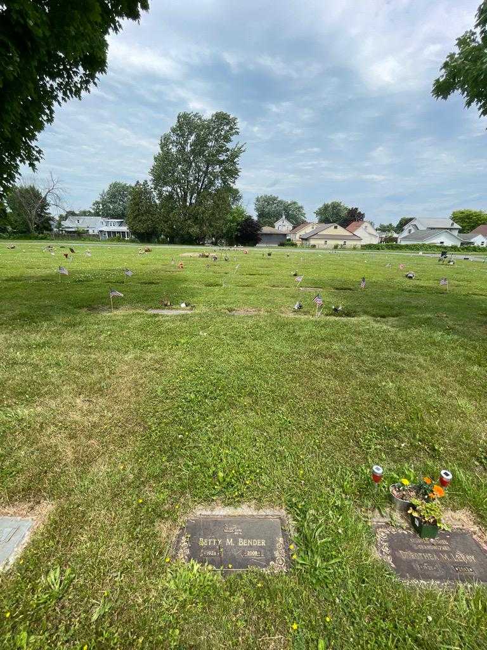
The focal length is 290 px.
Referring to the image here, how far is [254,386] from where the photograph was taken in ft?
14.2

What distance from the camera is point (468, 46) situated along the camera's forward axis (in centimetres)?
587

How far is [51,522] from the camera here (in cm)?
224

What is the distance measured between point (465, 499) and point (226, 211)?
51.2 m

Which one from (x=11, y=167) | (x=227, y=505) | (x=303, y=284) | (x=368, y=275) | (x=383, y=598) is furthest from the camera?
(x=368, y=275)

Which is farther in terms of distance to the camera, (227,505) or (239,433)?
(239,433)

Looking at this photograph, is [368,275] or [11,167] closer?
[11,167]

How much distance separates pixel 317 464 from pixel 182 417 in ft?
5.53

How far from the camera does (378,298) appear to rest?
10.7m

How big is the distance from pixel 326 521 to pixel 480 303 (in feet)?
36.7

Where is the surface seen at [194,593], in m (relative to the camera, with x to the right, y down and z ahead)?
(-0.32, 1.74, 1.85)

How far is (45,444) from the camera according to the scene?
10.1ft

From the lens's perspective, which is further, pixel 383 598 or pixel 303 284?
pixel 303 284

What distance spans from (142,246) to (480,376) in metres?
43.9

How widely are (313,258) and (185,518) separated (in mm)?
29680

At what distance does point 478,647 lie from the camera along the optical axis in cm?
164

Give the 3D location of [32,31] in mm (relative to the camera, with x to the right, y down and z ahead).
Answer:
(-3589, -4978, 4852)

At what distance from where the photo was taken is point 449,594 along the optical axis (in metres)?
1.91

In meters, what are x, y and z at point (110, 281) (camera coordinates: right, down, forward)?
(-5.78, -1.89, 12.45)

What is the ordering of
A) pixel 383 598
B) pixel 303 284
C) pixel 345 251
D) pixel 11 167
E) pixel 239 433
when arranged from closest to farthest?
pixel 383 598
pixel 239 433
pixel 11 167
pixel 303 284
pixel 345 251

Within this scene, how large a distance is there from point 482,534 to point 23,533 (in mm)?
3612

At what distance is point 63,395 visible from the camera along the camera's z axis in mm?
3949

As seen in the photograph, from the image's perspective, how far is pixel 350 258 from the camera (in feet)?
106
